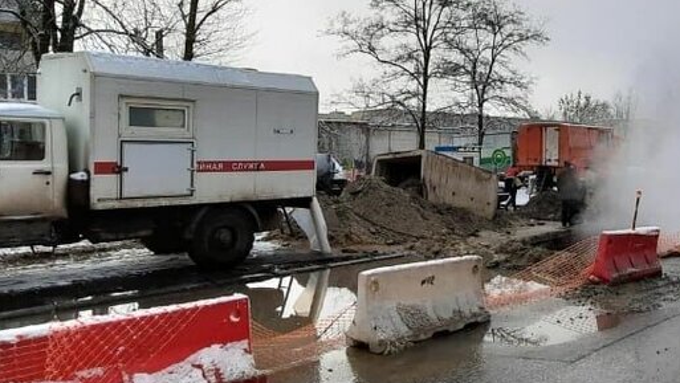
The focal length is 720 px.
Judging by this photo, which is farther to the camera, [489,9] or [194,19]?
[489,9]

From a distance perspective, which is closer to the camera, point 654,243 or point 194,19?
point 654,243

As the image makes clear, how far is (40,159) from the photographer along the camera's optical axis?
10164 millimetres

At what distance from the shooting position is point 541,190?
21396mm

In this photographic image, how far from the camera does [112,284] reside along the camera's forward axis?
35.4 feet

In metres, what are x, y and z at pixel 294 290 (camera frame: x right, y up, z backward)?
(-0.52, -1.34, -10.23)

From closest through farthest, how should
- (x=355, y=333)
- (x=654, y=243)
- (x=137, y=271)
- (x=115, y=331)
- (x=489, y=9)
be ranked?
1. (x=115, y=331)
2. (x=355, y=333)
3. (x=654, y=243)
4. (x=137, y=271)
5. (x=489, y=9)

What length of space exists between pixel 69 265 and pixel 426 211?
6.99 meters

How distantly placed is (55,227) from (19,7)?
26.2 ft

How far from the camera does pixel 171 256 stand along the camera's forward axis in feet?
43.4

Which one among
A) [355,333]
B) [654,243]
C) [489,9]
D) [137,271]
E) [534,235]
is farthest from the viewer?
[489,9]

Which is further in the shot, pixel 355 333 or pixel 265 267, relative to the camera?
pixel 265 267

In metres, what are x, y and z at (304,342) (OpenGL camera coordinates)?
(-0.28, -1.43, -7.21)

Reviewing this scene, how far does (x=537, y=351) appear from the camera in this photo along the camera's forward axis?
21.2 feet

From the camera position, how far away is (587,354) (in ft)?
20.6

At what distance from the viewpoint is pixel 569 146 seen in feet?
71.1

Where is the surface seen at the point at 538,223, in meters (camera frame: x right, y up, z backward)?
(5.13, -0.82, -17.90)

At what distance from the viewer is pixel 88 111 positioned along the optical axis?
33.7 ft

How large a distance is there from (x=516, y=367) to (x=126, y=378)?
2.97 m

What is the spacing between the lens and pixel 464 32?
1372 inches

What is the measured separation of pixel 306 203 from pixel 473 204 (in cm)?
570

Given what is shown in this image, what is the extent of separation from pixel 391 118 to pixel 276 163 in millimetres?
27630

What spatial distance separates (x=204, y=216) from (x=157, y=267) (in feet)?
4.35
